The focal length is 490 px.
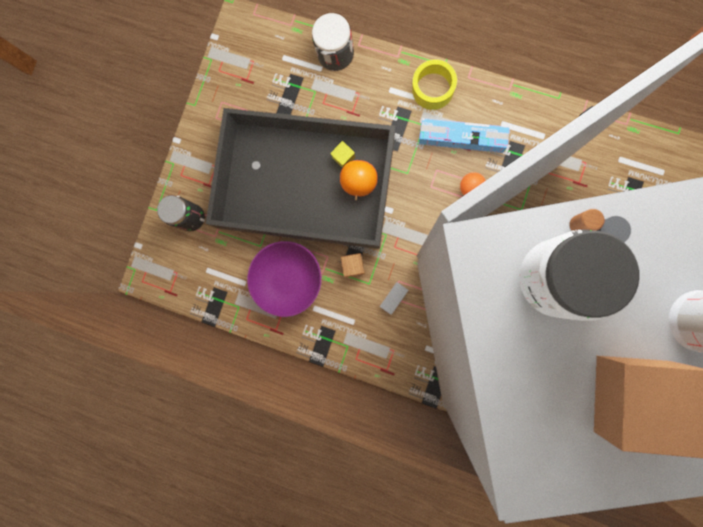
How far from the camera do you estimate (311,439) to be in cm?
176.2

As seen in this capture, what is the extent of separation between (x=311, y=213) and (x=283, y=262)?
0.419ft

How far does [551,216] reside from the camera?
52.3 centimetres

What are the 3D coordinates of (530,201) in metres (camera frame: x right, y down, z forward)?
(0.396, -0.137, 1.093)

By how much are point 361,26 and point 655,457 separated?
5.752 ft

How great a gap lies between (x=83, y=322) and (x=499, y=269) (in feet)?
2.193

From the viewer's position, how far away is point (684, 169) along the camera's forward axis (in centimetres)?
107.0

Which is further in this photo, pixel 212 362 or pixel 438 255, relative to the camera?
pixel 212 362

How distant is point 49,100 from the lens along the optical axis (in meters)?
1.935

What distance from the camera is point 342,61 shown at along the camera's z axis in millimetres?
1104

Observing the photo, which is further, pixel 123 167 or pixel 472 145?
pixel 123 167

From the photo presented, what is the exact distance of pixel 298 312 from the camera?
1.075 meters

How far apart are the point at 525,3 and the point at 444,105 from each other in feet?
3.300

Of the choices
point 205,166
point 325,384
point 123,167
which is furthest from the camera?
point 123,167

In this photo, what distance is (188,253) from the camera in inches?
45.26

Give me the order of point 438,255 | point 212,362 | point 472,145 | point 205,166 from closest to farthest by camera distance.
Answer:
point 438,255, point 212,362, point 472,145, point 205,166

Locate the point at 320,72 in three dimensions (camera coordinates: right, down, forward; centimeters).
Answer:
(-7.3, -44.6, 115.3)

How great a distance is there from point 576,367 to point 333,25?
2.826ft

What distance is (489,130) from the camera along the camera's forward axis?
3.509 feet

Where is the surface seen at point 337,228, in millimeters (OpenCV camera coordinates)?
(-33, -79, 1121)

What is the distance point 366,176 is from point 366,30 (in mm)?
1057

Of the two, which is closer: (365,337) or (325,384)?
(325,384)

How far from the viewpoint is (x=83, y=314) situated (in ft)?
2.846
